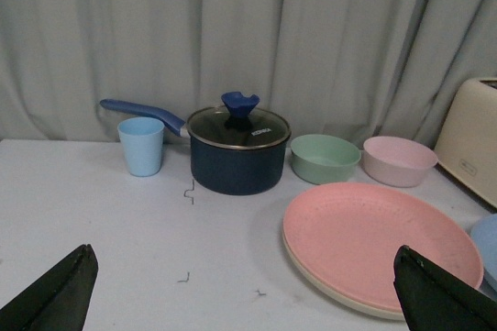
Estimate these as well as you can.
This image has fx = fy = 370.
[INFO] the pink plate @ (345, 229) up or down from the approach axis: Down.
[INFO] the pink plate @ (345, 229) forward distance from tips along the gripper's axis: 32 centimeters.
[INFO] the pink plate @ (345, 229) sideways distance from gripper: Right by 19 centimeters.
